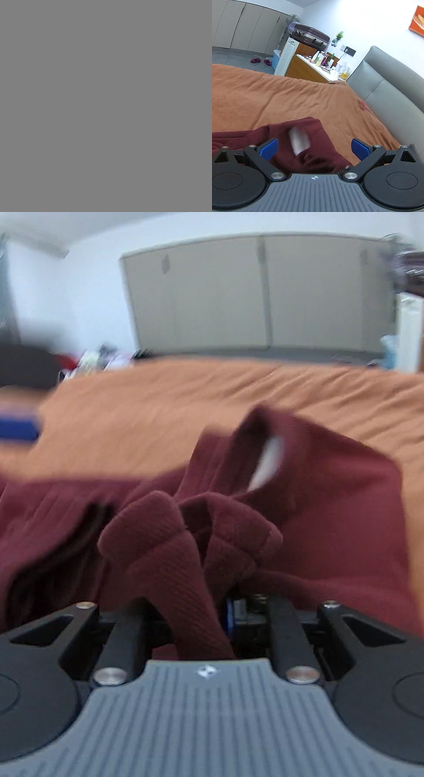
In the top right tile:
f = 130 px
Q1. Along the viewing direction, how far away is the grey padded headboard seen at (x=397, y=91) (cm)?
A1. Around 79.2 cm.

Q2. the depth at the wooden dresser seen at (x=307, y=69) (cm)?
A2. Around 126.3 cm.

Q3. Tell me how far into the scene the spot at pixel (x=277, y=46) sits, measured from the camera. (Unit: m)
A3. Around 2.461 m.

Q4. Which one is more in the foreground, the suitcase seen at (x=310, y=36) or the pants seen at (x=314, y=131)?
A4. The pants.

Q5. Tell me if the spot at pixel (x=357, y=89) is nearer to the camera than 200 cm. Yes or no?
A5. Yes.

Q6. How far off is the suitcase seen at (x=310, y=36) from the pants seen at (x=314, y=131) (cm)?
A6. Around 140.9 cm.

